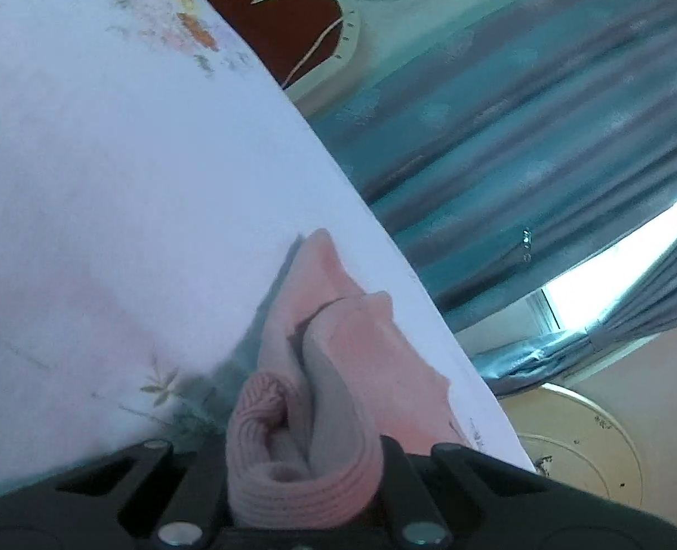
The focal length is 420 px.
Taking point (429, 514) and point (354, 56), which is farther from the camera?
point (354, 56)

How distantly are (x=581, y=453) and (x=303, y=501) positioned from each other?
6.034 feet

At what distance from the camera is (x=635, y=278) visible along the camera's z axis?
1174 mm

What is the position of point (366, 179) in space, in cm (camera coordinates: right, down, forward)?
(8.5, -28.9, 121.7)

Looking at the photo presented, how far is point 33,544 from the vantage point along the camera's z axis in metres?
0.04

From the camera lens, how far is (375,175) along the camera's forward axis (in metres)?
1.21

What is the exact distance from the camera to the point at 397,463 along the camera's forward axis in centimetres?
8.3

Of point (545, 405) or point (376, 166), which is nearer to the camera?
point (376, 166)

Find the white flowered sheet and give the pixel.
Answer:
(35,163)

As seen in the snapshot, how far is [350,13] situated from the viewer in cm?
111.7

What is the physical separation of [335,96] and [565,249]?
857mm

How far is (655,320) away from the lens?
1.18m

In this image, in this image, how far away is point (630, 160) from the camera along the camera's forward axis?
1045mm

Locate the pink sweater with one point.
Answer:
(313, 385)

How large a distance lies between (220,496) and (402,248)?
1241 millimetres

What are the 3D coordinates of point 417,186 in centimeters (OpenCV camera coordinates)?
(24.0, -27.0, 121.6)

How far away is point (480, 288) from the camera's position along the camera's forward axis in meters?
1.26

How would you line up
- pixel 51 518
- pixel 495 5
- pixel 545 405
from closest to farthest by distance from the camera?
pixel 51 518 → pixel 495 5 → pixel 545 405

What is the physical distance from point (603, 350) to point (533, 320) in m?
0.36
